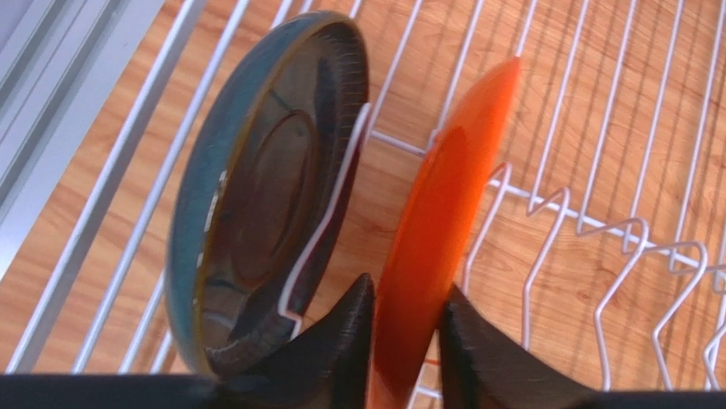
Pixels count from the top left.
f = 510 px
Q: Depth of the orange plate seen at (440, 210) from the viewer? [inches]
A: 4.9 in
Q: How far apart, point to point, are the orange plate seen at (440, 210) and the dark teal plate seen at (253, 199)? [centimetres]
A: 7.0 cm
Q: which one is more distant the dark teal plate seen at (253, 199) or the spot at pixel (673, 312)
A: The spot at pixel (673, 312)
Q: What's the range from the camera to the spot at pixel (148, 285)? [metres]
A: 0.245 m
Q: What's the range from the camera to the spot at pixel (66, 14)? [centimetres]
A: 28.2 cm
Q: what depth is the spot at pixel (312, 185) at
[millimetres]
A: 210 mm
